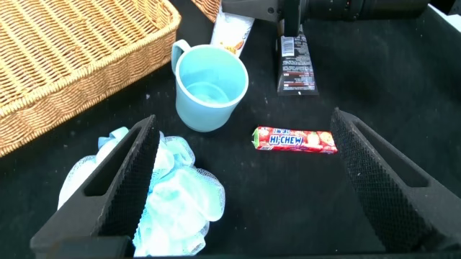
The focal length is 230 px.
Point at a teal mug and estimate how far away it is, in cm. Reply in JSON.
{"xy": [209, 69], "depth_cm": 29.0}
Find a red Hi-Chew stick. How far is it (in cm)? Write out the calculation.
Position in the image: (274, 139)
Edges: (294, 150), (295, 130)
Apparent size = sqrt((295 - 294)**2 + (150 - 130)**2) = 20 px
Real size ~ 2.9 cm
Distance = focal length * real size / apparent size = 230 * 2.9 / 20 = 33.4 cm
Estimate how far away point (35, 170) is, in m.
0.26
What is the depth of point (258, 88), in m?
0.37
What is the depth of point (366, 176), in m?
0.09
